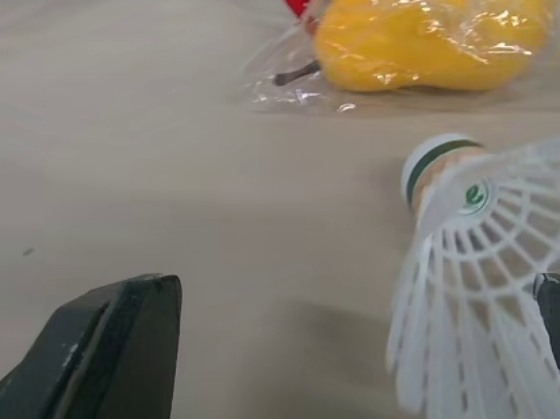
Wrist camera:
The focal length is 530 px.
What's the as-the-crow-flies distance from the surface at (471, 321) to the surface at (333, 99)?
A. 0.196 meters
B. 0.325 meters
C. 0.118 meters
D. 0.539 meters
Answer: C. 0.118 meters
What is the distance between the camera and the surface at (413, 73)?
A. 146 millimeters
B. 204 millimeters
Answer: B. 204 millimeters
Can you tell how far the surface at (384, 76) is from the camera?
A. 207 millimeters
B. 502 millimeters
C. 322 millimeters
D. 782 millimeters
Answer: A. 207 millimeters
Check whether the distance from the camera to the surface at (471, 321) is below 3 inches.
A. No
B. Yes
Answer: A. No
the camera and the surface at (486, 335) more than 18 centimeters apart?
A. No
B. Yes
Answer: A. No
